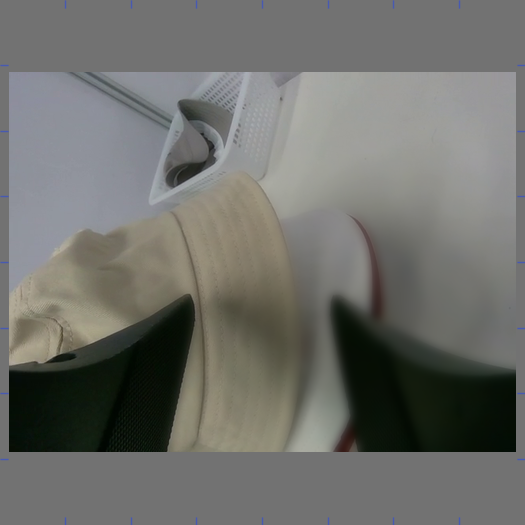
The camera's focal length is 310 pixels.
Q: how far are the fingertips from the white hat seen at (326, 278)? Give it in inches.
Something like 1.8 in.
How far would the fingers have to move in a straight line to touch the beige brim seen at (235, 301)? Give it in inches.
It's 0.6 in.
